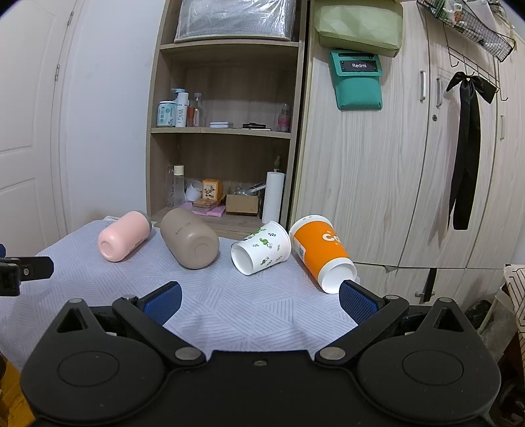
**Question:** Need depth of the taupe cup at (190, 239) from the camera. Use centimetres. Just the number.
**Answer:** 35.3

**Question:** How wide should I open the fingers to get around the taupe cup at (190, 239) in centimetres? Just the number.
**Answer:** 7.2

**Question:** What's the depth of the pale blue patterned cloth at (276, 309) in this frame in centimetres? Just the number.
**Answer:** 31.3

